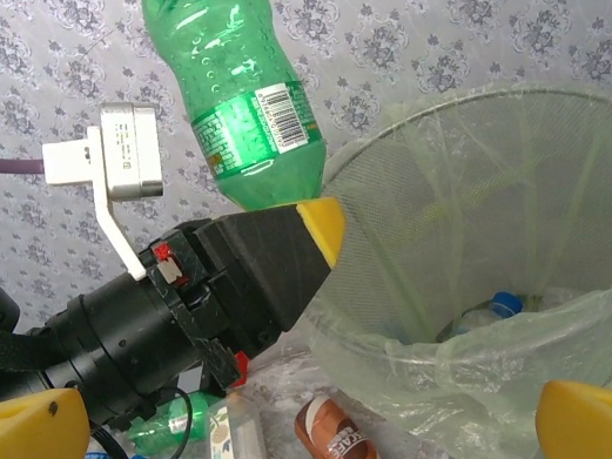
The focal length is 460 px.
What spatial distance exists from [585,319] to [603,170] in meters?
0.202

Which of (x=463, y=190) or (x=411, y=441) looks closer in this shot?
(x=463, y=190)

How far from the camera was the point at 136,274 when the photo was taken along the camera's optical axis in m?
0.202

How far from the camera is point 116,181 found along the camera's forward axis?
0.643 ft

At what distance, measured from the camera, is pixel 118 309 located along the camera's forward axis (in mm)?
202

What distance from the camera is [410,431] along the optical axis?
0.870 ft

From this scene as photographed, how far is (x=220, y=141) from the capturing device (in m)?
0.220

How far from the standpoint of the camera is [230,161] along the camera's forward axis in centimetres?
22.1

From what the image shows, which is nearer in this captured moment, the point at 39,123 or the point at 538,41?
the point at 538,41

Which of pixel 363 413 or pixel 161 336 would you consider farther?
pixel 363 413

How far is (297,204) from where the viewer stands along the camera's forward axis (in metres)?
0.214

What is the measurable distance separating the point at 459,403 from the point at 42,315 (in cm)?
86.9

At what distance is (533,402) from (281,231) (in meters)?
0.151

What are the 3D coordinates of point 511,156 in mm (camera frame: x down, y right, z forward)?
(-66, 186, 414)

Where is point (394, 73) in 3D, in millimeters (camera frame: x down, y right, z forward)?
(-192, 108, 564)

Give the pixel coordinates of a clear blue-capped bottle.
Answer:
(502, 304)

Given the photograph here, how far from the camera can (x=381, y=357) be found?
25.1 cm

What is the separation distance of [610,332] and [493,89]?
24.3cm
